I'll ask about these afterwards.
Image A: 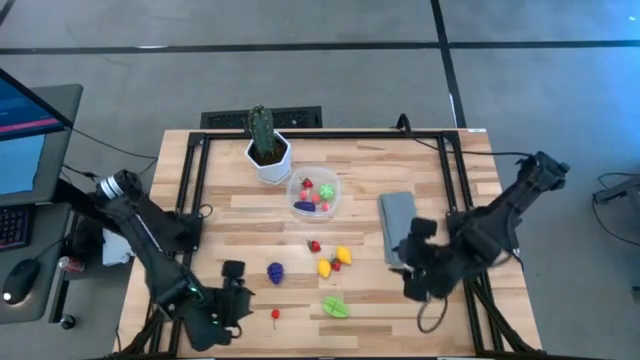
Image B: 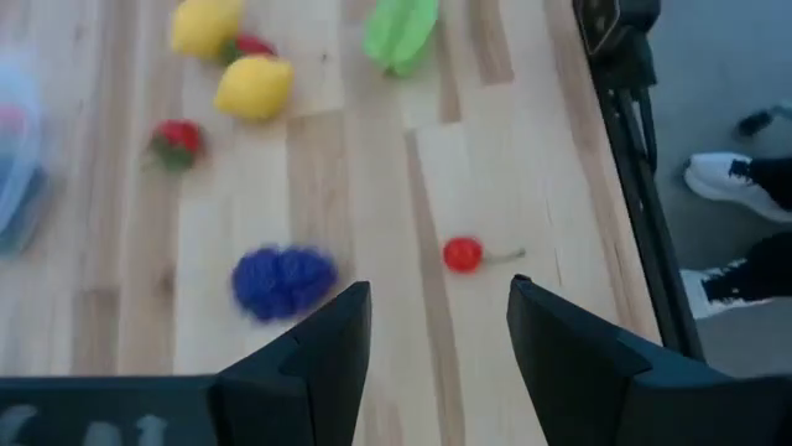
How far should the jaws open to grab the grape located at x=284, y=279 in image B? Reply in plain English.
The grape located at x=284, y=279 in image B measures 0.045 meters across.
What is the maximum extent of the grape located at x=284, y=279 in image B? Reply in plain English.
In real life, the grape located at x=284, y=279 in image B is about 0.063 meters long.
